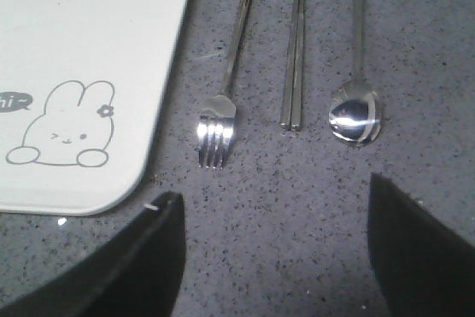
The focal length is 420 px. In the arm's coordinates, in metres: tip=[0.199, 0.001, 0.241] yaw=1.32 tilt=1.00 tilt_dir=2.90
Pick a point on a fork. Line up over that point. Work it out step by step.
Fork: at (224, 92)
Where the gripper would land: (289, 316)
Offset right in the image ~ -0.042 m
Offset up in the image ~ 0.146 m
Image right, in the arm's axes = (cos(yaw), sin(yaw)) = (cos(1.32), sin(1.32)) = (0.248, 0.969)
Image up, in the arm's axes = (-sin(yaw), cos(yaw)) = (-0.969, 0.248)
Move = offset right * image right + offset up * image up = -0.042 * (0.248, 0.969) + 0.146 * (-0.969, 0.248) = (-0.152, -0.004) m
Goal = tip + move = (0.199, 0.001) + (-0.152, -0.004) = (0.047, -0.003) m
Length of the move = sqrt((-0.152)**2 + (-0.004)**2) = 0.152 m
Already lined up (within 0.02 m)? 0.152 >= 0.02, so no
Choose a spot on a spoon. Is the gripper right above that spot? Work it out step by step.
Spoon: at (358, 80)
Where the gripper would land: (289, 316)
Offset right in the image ~ 0.057 m
Offset up in the image ~ 0.156 m
Image right, in the arm's axes = (cos(yaw), sin(yaw)) = (cos(1.32), sin(1.32)) = (0.248, 0.969)
Image up, in the arm's axes = (-sin(yaw), cos(yaw)) = (-0.969, 0.248)
Move = offset right * image right + offset up * image up = 0.057 * (0.248, 0.969) + 0.156 * (-0.969, 0.248) = (-0.137, 0.094) m
Goal = tip + move = (0.199, 0.001) + (-0.137, 0.094) = (0.062, 0.095) m
Length of the move = sqrt((-0.137)**2 + 0.094**2) = 0.166 m
Lined up (within 0.02 m)? 0.166 >= 0.02, so no
